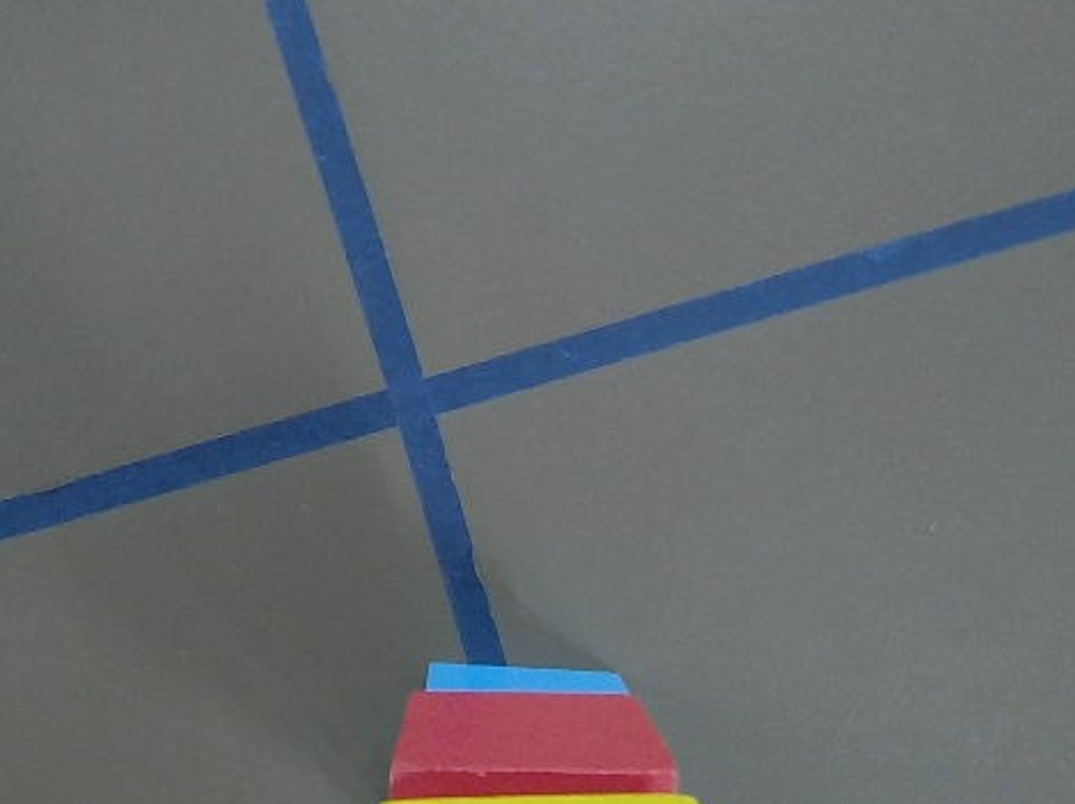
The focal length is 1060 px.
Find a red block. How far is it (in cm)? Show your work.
Position in the image: (466, 743)
Endpoints: (396, 745), (662, 739)
Apparent size = sqrt((662 - 396)^2 + (745 - 739)^2) = 266 px
Actual size ≈ 5.1 cm
Depth = focal length * actual size / apparent size = 1060 * 5.1 / 266 = 20.3 cm
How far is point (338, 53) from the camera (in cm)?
26.8
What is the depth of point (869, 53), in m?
0.269
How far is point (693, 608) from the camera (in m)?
0.279
